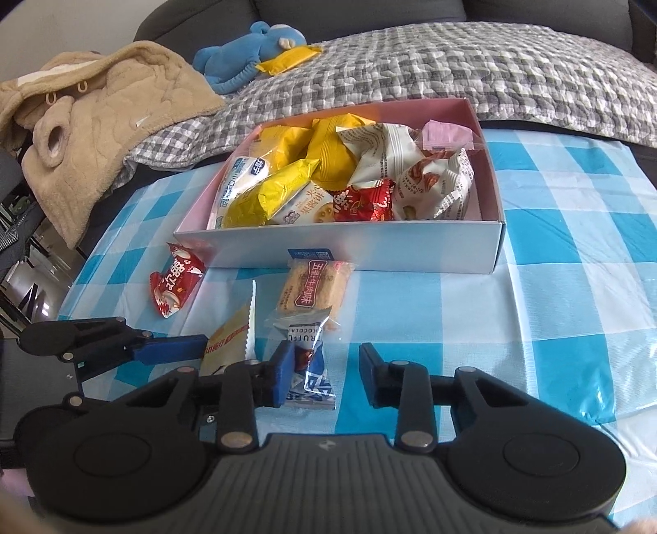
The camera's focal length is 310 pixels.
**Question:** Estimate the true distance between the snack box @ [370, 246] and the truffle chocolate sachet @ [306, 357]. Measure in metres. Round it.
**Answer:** About 0.09 m.

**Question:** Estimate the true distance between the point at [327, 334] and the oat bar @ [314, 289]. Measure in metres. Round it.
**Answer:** About 0.03 m.

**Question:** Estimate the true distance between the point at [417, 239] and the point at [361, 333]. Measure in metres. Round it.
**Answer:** About 0.07 m.

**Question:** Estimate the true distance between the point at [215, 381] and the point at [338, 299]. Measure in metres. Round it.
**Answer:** About 0.12 m.

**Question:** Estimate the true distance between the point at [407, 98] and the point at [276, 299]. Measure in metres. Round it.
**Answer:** About 0.28 m.

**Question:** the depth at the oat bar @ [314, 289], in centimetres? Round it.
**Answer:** About 19 cm.

